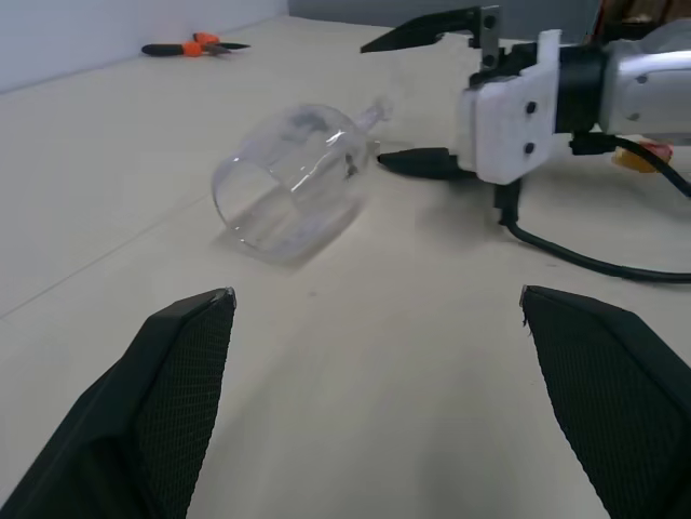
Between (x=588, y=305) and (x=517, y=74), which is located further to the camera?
(x=517, y=74)

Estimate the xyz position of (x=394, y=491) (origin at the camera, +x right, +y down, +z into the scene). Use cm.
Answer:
(1.6, 7.7, 14.1)

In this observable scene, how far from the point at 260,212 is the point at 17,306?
0.456ft

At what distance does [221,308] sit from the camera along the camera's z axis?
0.094 meters

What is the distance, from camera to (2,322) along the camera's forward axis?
0.672 feet

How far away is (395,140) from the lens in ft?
1.152

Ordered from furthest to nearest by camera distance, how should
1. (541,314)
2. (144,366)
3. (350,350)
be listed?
(350,350) → (541,314) → (144,366)

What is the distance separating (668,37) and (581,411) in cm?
23.0

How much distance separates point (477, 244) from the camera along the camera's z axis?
0.238 m

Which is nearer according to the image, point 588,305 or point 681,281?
point 588,305

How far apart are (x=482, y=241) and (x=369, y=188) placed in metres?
0.089

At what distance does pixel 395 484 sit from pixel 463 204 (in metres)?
0.181

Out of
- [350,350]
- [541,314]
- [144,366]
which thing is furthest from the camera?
[350,350]

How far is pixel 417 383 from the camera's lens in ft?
0.564

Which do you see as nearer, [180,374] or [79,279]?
[180,374]

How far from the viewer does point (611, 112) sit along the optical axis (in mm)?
228

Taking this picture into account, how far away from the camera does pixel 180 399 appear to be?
0.071 metres

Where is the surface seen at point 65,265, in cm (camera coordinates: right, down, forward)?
(-15.8, 0.2, 23.8)

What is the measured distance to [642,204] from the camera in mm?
263

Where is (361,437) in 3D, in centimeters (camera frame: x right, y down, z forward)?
(0.6, 6.5, 15.6)

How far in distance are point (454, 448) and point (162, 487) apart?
11.2 centimetres

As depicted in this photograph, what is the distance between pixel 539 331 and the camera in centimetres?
9.6

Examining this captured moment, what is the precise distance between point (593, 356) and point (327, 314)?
141 millimetres
